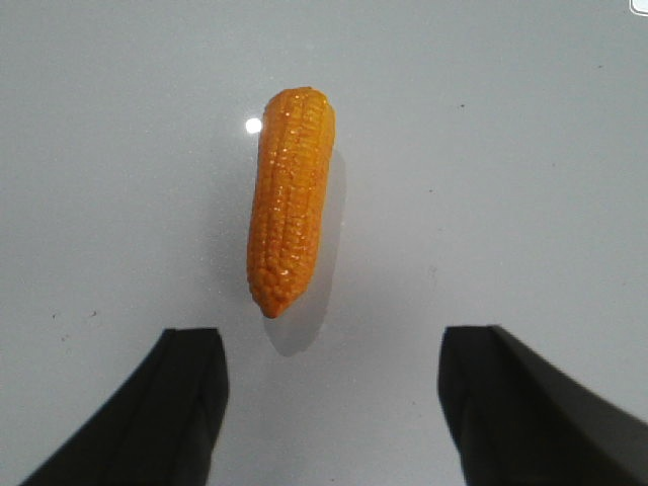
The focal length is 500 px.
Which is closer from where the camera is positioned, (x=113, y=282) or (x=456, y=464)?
(x=456, y=464)

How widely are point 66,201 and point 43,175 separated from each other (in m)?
0.03

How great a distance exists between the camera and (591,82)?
338 mm

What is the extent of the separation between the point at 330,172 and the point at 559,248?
0.14 metres

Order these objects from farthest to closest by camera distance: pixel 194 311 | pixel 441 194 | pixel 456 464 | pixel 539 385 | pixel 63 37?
pixel 63 37, pixel 441 194, pixel 194 311, pixel 456 464, pixel 539 385

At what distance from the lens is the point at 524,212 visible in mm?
307

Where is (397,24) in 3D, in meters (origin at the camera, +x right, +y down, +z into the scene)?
(0.055, -0.148, 0.359)

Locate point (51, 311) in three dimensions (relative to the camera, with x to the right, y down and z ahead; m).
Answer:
(-0.157, 0.047, 0.294)

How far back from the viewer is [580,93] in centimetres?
33.5

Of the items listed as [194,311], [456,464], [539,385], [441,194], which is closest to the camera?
[539,385]

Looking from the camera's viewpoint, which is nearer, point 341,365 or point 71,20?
point 341,365

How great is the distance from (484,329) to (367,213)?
206 mm

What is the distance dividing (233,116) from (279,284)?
0.13 meters

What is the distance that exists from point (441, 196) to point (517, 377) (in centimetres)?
23.0

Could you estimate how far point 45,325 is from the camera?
0.29m

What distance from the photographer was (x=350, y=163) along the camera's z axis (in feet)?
1.05

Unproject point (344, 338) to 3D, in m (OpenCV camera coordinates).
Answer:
(0.014, 0.061, 0.284)

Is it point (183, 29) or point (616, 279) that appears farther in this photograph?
point (183, 29)

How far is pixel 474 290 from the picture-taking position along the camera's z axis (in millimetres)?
291

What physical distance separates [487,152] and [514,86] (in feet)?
0.18

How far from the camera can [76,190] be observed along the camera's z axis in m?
0.32

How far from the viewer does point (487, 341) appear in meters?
0.10

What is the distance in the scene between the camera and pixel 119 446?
2.99 inches
